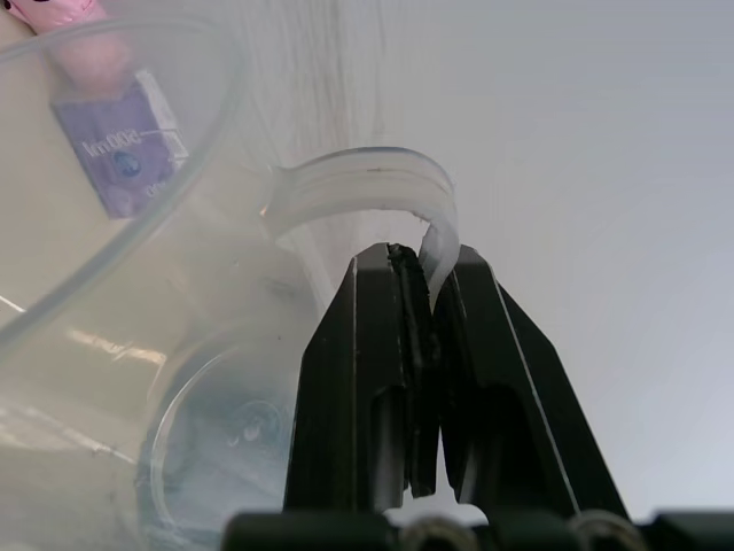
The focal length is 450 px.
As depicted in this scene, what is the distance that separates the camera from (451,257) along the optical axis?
0.238 feet

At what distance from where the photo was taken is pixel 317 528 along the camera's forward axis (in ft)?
0.170

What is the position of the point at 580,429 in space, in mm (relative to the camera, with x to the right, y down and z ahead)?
(29, 22, 62)

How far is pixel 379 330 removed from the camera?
63mm

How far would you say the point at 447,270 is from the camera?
72mm

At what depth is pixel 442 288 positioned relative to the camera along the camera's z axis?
0.234 feet

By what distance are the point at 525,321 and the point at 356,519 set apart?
3.6 cm

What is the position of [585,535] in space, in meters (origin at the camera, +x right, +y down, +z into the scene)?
(0.026, 0.031, 0.053)

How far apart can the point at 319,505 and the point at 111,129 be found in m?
0.339

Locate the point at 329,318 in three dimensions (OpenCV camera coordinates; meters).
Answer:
(-0.006, 0.006, 0.066)

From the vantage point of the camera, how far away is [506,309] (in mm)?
67

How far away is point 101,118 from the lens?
12.43 inches

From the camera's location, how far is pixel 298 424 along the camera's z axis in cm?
6.2

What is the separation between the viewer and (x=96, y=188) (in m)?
0.315
